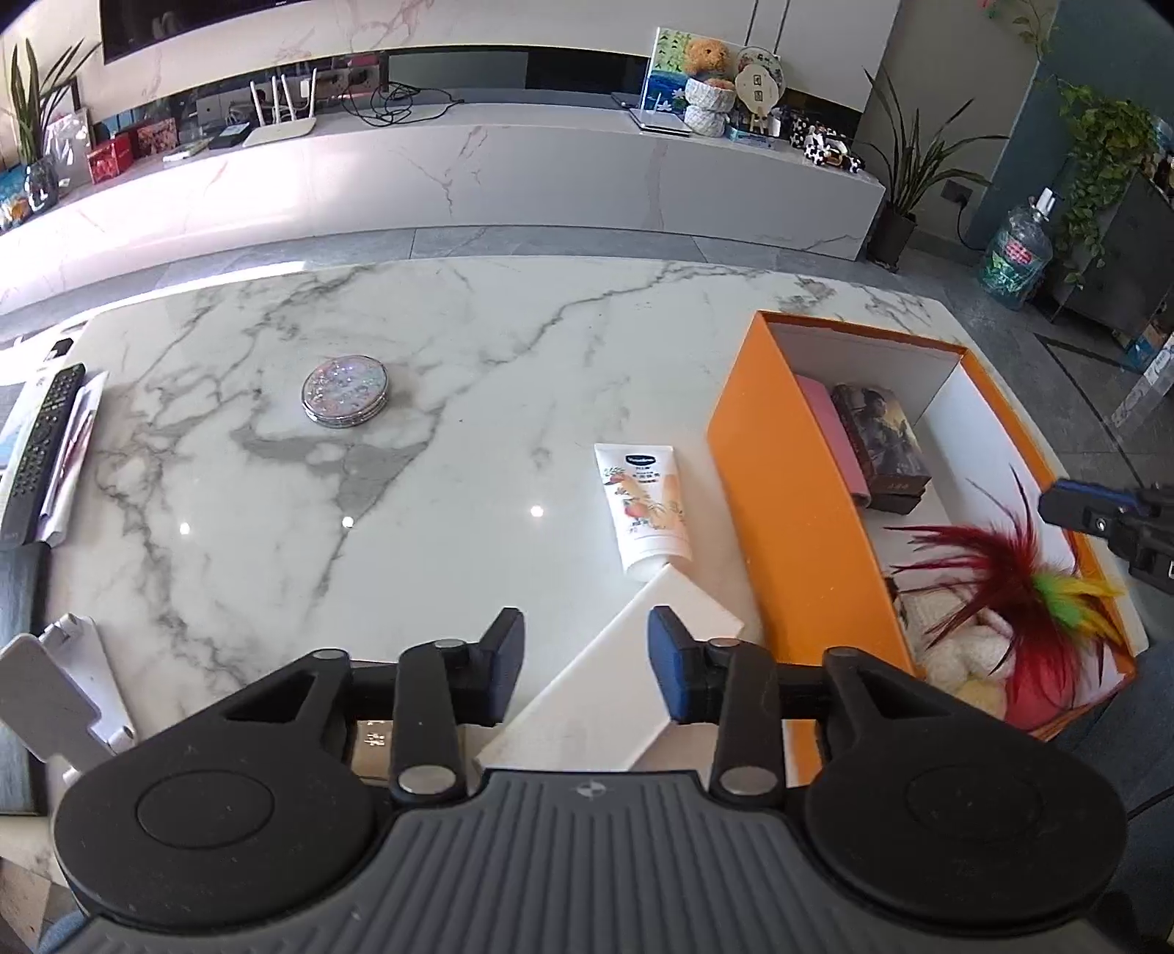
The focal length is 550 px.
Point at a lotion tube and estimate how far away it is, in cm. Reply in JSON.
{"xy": [646, 507], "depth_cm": 33.3}
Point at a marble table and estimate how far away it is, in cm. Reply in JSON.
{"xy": [441, 353], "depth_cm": 42.3}
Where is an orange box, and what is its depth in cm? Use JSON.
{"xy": [778, 500], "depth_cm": 30.0}
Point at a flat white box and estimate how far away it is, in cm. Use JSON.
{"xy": [624, 683], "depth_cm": 25.8}
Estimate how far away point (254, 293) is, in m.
0.45
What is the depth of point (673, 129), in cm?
122.0
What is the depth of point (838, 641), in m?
0.24
